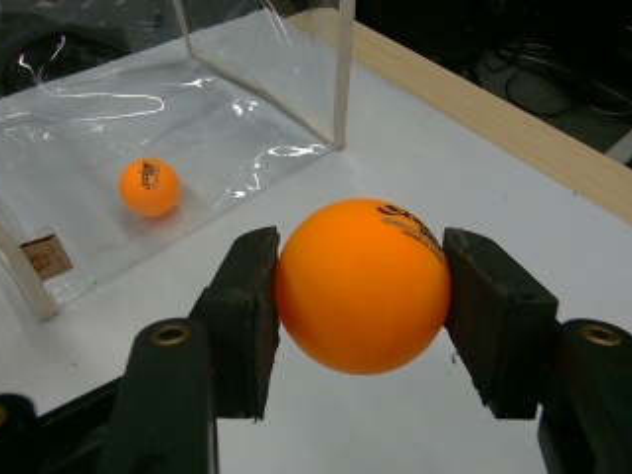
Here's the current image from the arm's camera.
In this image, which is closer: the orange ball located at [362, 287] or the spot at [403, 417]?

orange ball located at [362, 287]

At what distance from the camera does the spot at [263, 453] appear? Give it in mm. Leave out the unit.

218

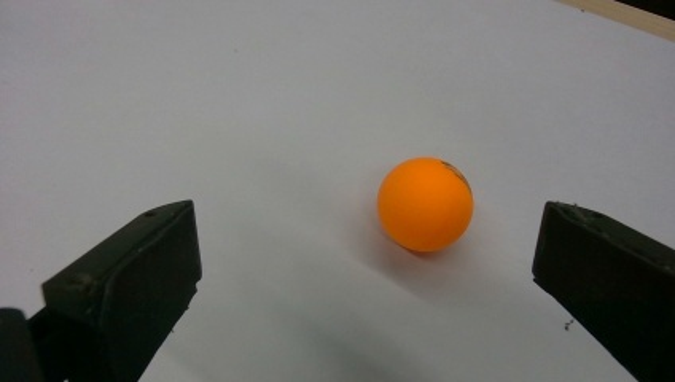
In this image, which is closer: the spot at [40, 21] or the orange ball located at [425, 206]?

orange ball located at [425, 206]

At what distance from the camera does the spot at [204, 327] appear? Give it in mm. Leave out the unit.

139

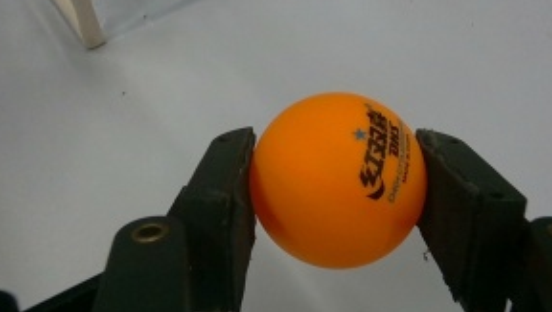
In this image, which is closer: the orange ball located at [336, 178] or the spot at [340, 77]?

orange ball located at [336, 178]

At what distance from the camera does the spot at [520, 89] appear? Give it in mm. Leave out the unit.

203

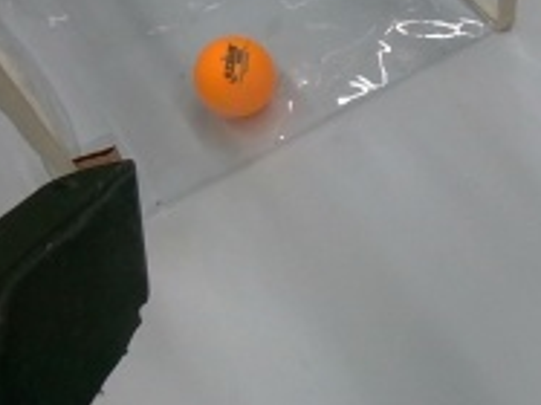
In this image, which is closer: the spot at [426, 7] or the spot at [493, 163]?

spot at [493, 163]

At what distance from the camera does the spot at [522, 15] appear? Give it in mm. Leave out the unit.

339

